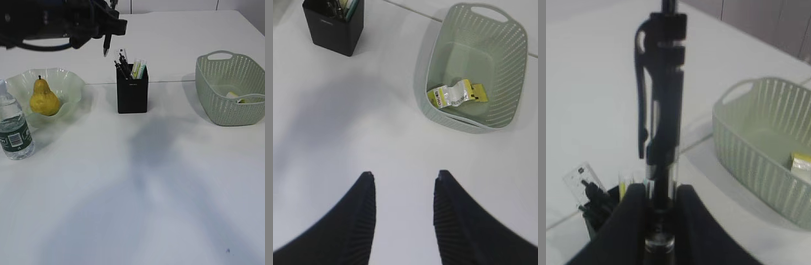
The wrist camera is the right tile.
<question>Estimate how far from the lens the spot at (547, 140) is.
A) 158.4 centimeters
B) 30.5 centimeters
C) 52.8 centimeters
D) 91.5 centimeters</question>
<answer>C) 52.8 centimeters</answer>
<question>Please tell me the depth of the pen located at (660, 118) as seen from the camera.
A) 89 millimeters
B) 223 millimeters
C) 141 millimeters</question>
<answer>A) 89 millimeters</answer>
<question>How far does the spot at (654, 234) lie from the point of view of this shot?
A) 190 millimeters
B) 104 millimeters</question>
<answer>B) 104 millimeters</answer>
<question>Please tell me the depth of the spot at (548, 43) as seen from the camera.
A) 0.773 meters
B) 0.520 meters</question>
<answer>A) 0.773 meters</answer>
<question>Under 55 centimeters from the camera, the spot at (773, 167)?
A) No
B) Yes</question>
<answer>B) Yes</answer>
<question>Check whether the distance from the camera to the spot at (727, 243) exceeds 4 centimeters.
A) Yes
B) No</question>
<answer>A) Yes</answer>
